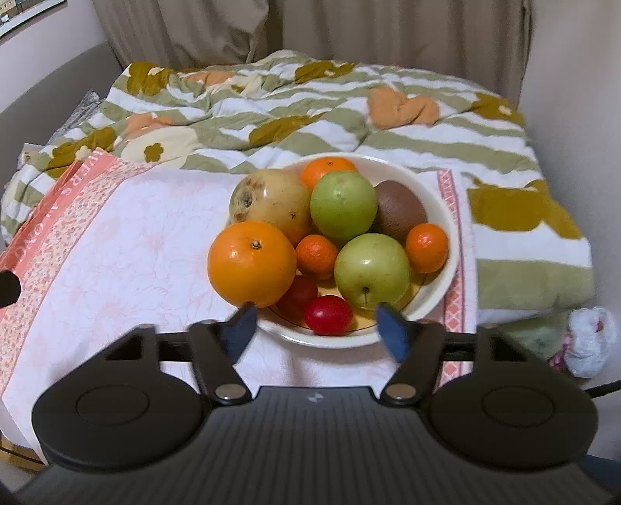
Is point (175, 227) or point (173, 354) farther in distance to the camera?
point (175, 227)

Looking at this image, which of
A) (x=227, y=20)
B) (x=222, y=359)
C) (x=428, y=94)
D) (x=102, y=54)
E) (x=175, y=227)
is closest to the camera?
(x=222, y=359)

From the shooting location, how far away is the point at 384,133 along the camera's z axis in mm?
696

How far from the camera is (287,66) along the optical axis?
38.77 inches

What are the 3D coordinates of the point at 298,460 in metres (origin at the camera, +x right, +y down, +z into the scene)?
(-0.003, 0.037, 0.038)

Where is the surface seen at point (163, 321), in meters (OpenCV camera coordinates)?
(-0.134, 0.073, 0.226)

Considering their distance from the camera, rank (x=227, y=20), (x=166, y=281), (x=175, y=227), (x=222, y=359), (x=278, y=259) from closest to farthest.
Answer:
(x=222, y=359), (x=278, y=259), (x=166, y=281), (x=175, y=227), (x=227, y=20)

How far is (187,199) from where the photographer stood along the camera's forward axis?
1.059 feet

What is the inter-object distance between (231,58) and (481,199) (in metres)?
1.289

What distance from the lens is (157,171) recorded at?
1.322ft

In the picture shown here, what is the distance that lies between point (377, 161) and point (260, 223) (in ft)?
0.495

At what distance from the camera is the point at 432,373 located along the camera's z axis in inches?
2.48

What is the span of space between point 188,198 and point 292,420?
0.323 metres

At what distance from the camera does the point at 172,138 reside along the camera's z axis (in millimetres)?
733

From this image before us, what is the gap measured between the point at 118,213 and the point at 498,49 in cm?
142.1

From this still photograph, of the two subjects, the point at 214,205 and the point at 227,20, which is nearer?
the point at 214,205

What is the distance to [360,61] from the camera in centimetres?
114.5

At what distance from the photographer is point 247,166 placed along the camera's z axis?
1.917 feet

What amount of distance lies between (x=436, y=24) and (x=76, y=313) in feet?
4.637

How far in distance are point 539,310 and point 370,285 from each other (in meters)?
0.348

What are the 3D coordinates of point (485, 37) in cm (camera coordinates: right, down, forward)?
(73.3, -86.0, 84.5)

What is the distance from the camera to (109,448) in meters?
0.032

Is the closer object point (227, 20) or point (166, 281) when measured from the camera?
point (166, 281)
